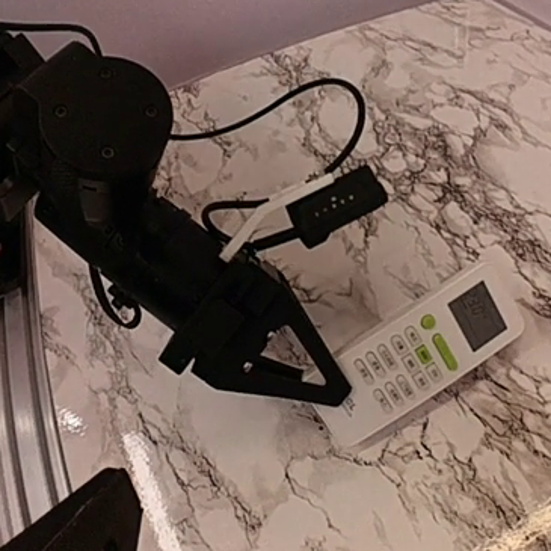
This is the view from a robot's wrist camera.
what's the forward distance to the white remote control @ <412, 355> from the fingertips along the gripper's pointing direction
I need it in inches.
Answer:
about 7.1 in
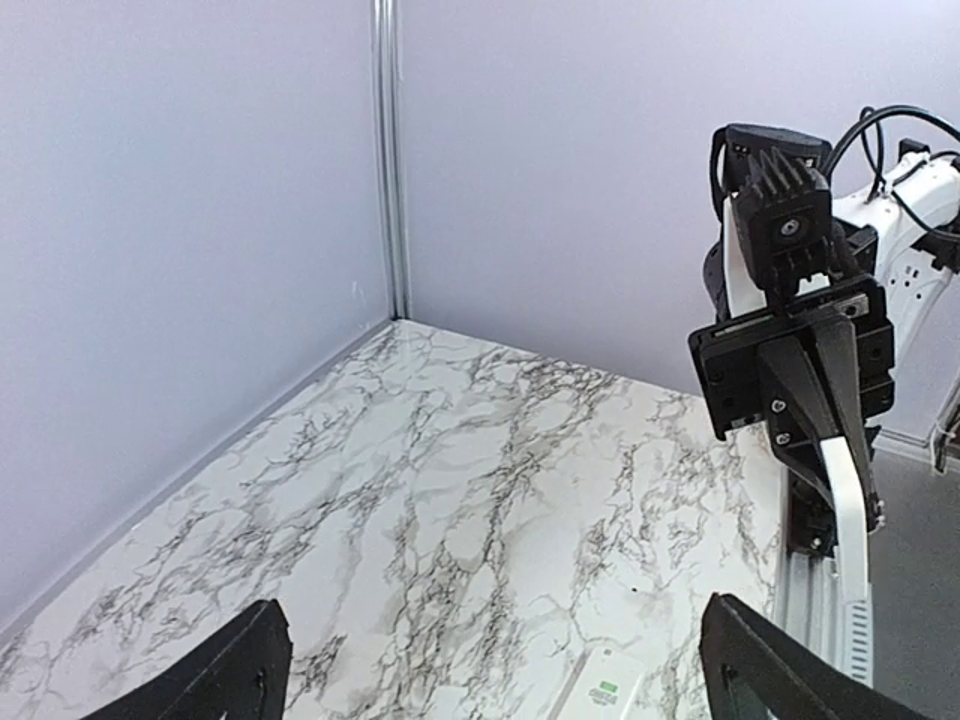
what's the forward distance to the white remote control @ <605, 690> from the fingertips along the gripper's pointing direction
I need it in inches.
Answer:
about 6.3 in
